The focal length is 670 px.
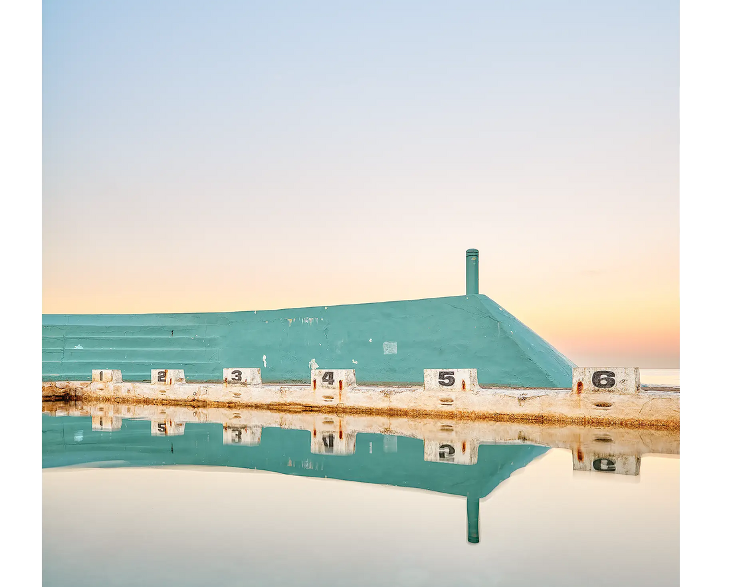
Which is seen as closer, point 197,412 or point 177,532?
point 177,532

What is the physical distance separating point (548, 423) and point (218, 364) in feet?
47.7

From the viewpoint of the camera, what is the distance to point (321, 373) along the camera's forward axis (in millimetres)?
15912

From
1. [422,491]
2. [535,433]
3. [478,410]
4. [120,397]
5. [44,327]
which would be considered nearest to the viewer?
[422,491]

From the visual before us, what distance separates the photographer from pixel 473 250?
19695 millimetres

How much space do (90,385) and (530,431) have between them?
1346 cm

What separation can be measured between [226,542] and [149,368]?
2080 cm

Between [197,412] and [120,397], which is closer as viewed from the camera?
[197,412]

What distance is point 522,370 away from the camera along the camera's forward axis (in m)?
18.6

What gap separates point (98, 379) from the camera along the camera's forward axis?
1974 centimetres

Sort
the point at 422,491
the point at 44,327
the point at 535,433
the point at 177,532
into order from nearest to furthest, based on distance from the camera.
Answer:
1. the point at 177,532
2. the point at 422,491
3. the point at 535,433
4. the point at 44,327

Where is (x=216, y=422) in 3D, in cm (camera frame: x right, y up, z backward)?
(-300, -258, -1337)

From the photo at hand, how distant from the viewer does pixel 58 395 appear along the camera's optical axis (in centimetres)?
1947

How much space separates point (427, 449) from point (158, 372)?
1129cm

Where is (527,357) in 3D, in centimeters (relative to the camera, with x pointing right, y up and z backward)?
(446, -178, -1853)

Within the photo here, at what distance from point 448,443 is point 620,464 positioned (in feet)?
8.68

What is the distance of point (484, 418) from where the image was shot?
533 inches

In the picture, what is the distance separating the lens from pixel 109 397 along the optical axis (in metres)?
18.8

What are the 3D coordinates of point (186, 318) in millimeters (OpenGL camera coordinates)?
(-6826, -956, -25322)

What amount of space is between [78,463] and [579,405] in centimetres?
871

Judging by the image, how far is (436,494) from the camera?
6.56 meters

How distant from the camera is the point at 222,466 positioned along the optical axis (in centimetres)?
819

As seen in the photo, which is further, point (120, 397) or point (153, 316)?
point (153, 316)
